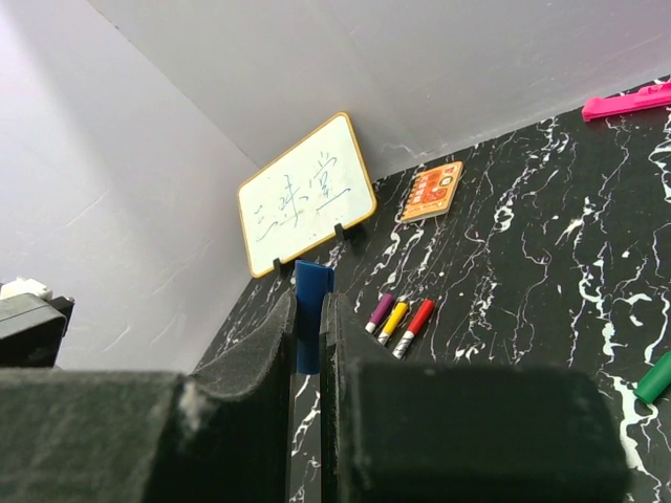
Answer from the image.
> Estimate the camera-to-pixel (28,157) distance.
Around 0.681 meters.
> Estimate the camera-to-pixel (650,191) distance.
Around 0.372 meters.
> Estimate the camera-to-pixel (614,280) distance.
Around 0.340 meters.
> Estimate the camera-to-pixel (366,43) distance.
Around 0.613 meters.
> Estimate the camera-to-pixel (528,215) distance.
Around 0.457 meters.
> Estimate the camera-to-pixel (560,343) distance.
Around 0.337 meters.
